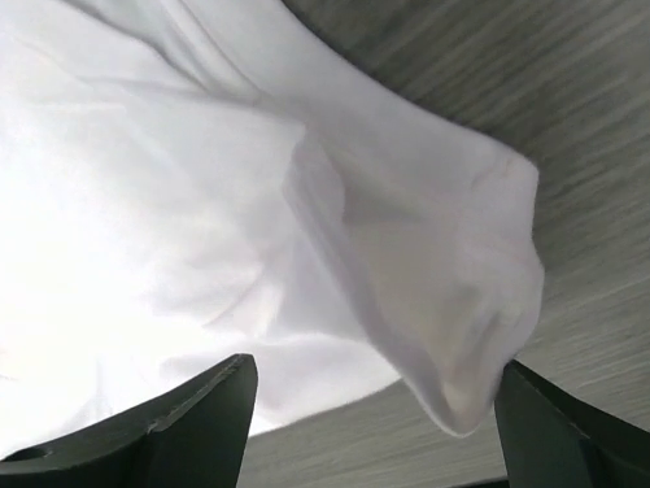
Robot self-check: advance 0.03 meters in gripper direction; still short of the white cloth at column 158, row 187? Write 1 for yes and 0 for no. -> 1
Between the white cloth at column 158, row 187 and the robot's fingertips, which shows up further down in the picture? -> The robot's fingertips.
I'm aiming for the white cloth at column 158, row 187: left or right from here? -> Left.
